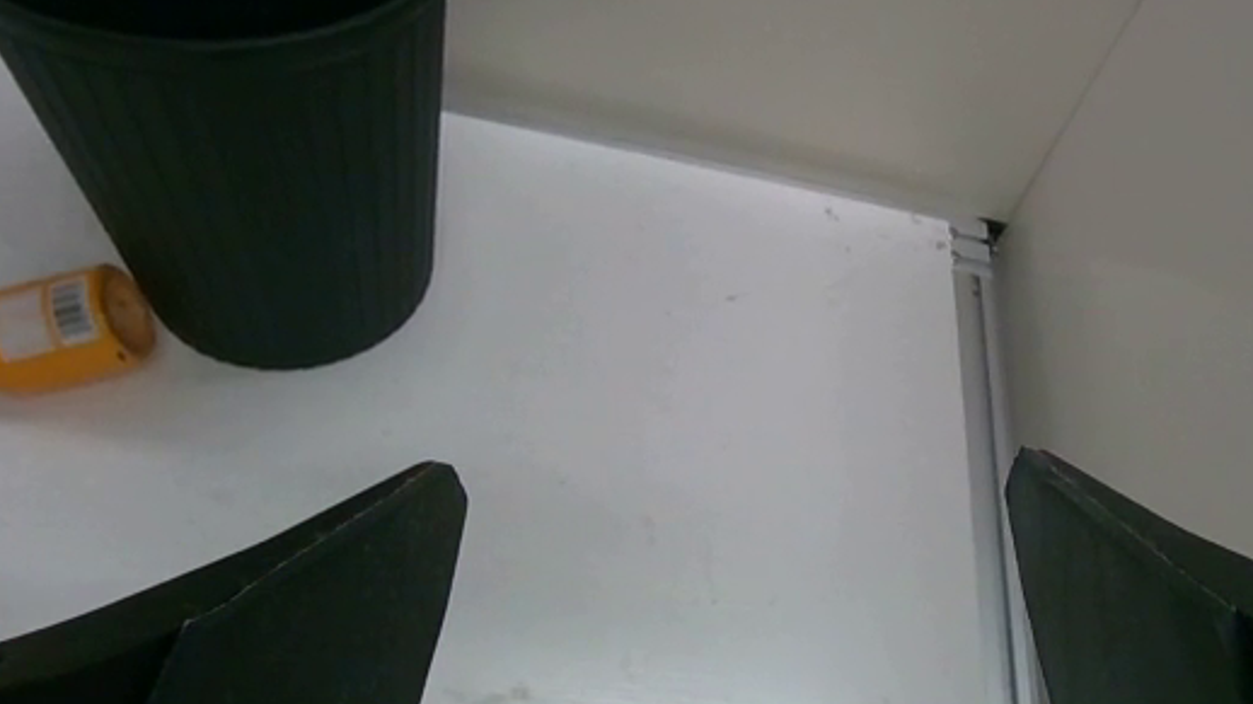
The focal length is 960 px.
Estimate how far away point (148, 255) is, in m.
0.524
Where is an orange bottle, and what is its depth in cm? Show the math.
Pixel: (66, 330)
Opposite edges: (54, 276), (77, 382)
Span in pixels = √((77 - 54)² + (382 - 276)²) = 108 px
Physical span ≈ 6.2 cm
Depth = focal length · physical span / span in pixels = 960 · 6.2 / 108 = 55.1 cm
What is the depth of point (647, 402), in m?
0.664
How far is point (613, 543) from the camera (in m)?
0.596
